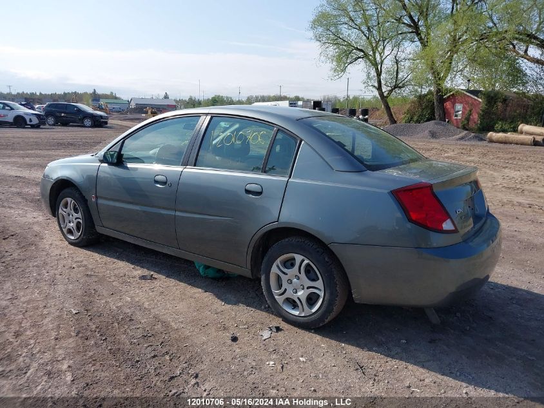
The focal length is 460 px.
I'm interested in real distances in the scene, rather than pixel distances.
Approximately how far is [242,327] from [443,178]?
1880mm

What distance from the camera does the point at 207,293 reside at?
4.18 meters

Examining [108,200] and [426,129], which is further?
[426,129]

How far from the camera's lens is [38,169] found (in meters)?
11.6

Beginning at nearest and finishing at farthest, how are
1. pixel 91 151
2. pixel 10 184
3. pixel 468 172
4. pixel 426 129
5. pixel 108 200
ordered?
pixel 468 172 → pixel 108 200 → pixel 10 184 → pixel 91 151 → pixel 426 129

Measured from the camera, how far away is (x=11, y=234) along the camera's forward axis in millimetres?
5756

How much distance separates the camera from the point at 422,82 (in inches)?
1328

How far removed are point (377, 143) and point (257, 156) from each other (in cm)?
107

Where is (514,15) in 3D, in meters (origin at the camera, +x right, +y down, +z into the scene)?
(15.09, -11.70, 28.52)

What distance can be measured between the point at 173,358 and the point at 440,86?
33.9m

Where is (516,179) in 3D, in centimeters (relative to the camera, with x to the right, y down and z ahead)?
(607, -61, 1138)

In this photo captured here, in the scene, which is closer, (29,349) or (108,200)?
(29,349)

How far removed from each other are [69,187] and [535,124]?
33.6m

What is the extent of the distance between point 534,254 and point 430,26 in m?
32.0

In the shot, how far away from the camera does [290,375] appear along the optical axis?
2.96 m

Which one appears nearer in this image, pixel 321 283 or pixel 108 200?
pixel 321 283

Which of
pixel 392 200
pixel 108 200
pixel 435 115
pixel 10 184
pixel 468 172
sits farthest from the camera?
pixel 435 115

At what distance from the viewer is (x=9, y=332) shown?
3.40 metres

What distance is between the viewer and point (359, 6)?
3578cm

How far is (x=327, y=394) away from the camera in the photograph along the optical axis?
277cm

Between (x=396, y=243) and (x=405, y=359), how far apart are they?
830 millimetres

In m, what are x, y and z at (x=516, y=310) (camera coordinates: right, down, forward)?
(2.08, 0.91, 3.90)

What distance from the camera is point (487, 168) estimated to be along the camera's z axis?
1335cm
